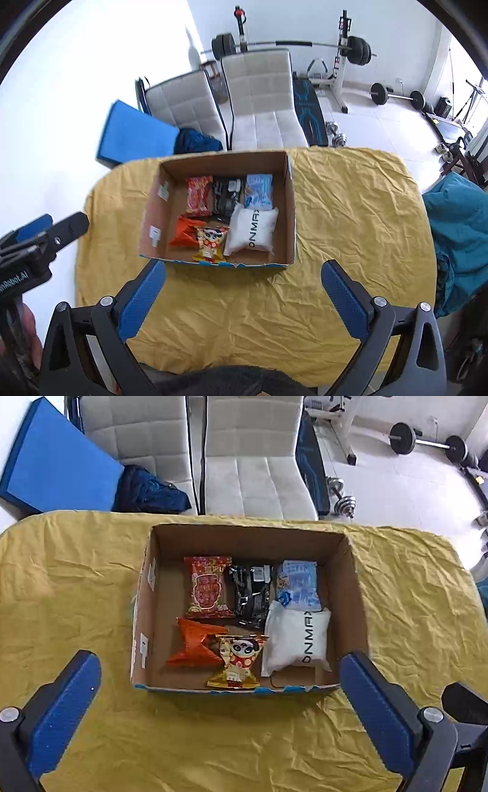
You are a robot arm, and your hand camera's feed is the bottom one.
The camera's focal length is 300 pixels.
<question>Depth reading at the yellow cloth at column 50, row 586?
Options: 101.9 cm | 212.8 cm | 48.8 cm</question>
<answer>48.8 cm</answer>
<question>Give me the range from the camera to the surface at column 439, row 459.
Options: 219.3 cm | 387.4 cm</question>
<answer>219.3 cm</answer>
<question>Depth comparison between the surface at column 295, row 671 and the surface at column 108, row 753: which is farther?
Options: the surface at column 295, row 671 | the surface at column 108, row 753</question>
<answer>the surface at column 295, row 671</answer>
<question>Estimate the extra distance from the camera to the surface at column 227, row 468 compared with the surface at column 24, row 469.
Options: 135.3 cm | 62.2 cm | 28.6 cm | 294.3 cm</question>
<answer>62.2 cm</answer>
<question>In this picture, how far from the camera is the surface at column 445, row 608?
Options: 22.1 cm | 35.9 cm | 94.8 cm | 58.3 cm</question>
<answer>58.3 cm</answer>
<question>What's the range from the camera to the surface at column 107, row 539?
Options: 102.4 cm | 55.4 cm</question>
<answer>55.4 cm</answer>
<question>The yellow cloth at column 50, row 586 and the surface at column 24, row 469: distance?
Options: 21.0 cm | 42.6 cm | 29.9 cm</question>
<answer>29.9 cm</answer>
